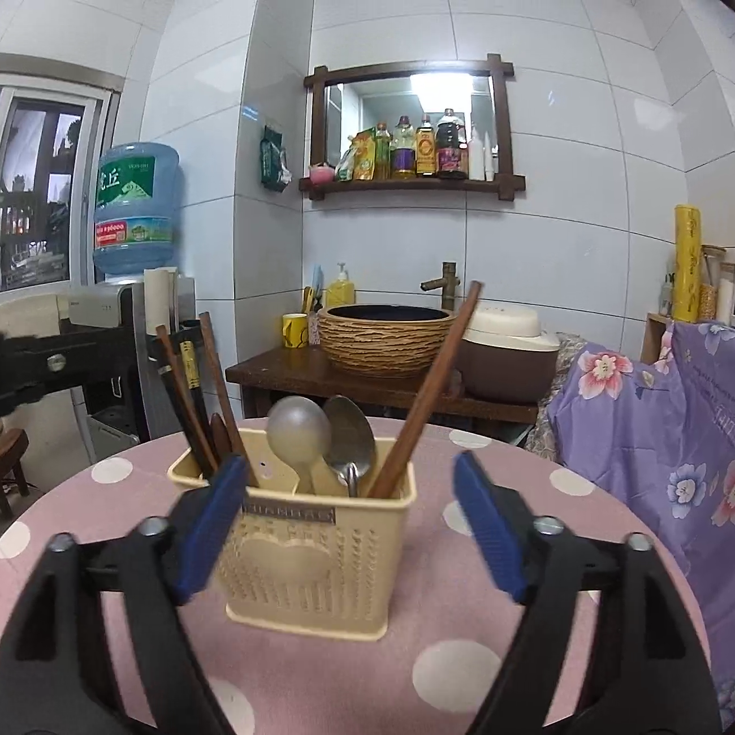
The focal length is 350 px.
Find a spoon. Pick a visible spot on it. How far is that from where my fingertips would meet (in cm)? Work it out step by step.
Where the fingertips would meet: pixel (352, 460), depth ≈ 12.9 cm
Spoon: pixel (297, 424), depth ≈ 19.8 cm
Forward = object depth - fingertip depth = 19.8 - 12.9 = 6.9 cm
Right of the fingertips ≈ -3.1 cm
Down from the fingertips ≈ -0.2 cm
Total distance = sqrt(forward^2 + right^2 + down^2) = sqrt(6.9^2 + (-3.1)^2 + (-0.2)^2) = 7.6 cm
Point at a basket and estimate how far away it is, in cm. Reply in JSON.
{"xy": [310, 565], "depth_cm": 18.3}
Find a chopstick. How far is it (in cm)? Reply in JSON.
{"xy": [388, 478], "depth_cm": 19.9}
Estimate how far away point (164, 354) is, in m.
0.202
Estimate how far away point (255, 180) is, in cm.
91.1
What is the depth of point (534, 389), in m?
0.650
